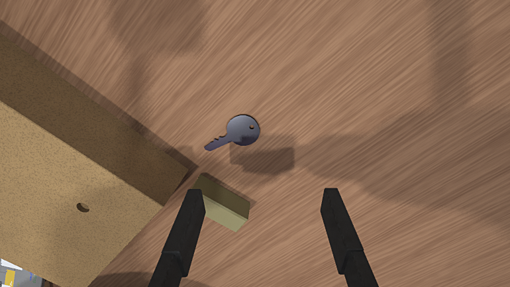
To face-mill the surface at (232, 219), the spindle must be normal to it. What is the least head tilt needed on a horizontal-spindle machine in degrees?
~90 degrees
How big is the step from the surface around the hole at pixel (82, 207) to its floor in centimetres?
~0.3 cm
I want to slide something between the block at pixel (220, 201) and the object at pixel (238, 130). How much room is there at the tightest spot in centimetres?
~2.7 cm
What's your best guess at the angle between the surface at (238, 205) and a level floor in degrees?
~90 degrees
